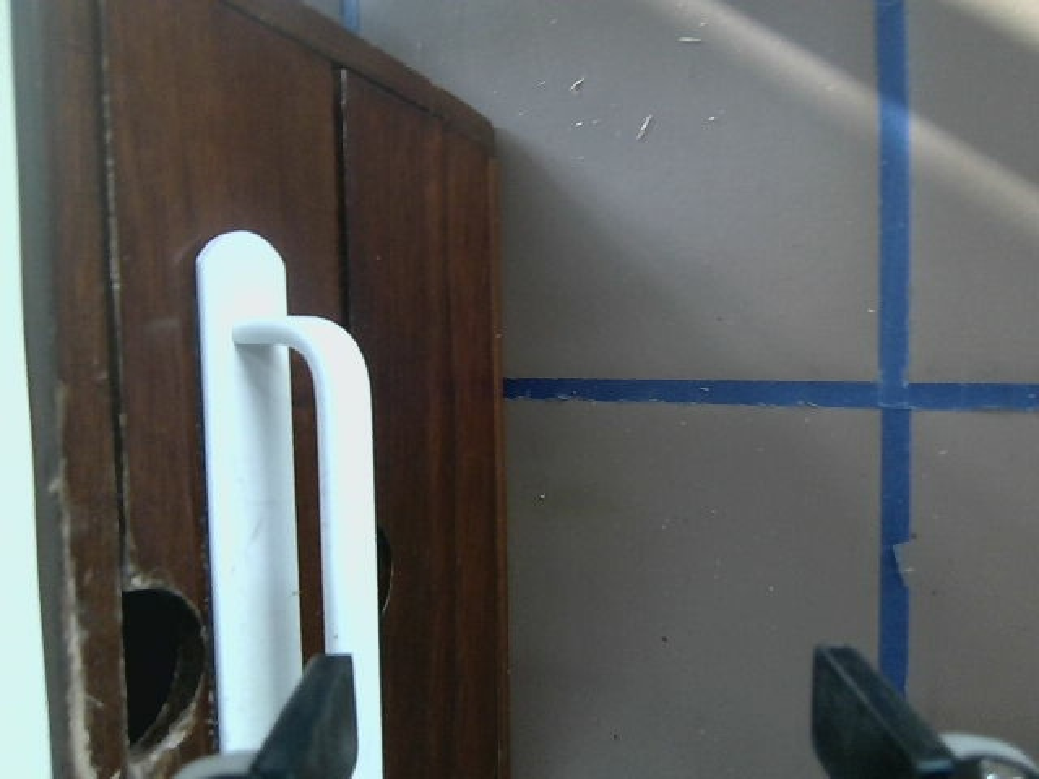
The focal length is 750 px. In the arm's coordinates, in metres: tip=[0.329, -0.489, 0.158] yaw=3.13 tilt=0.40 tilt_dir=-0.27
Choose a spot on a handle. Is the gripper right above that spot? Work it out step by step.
Handle: pixel (247, 331)
Going straight down, the gripper lands at: (704, 529)
Offset right in the image ≈ -0.080 m
Offset up in the image ≈ 0.074 m
Image right, in the arm's axes = (cos(yaw), sin(yaw)) = (cos(3.13), sin(3.13)) = (-1.000, 0.012)
Image up, in the arm's axes = (-sin(yaw), cos(yaw)) = (-0.012, -1.000)
Move = offset right × image right + offset up × image up = -0.080 × (-1.000, 0.012) + 0.074 × (-0.012, -1.000) = (0.079, -0.075) m
Goal = tip + move = (0.329, -0.489) + (0.079, -0.075) = (0.408, -0.564) m
Length of the move = √(0.079² + (-0.075)²) = 0.109 m
Lined up (within 0.02 m)? 0.109 ≥ 0.02, so no
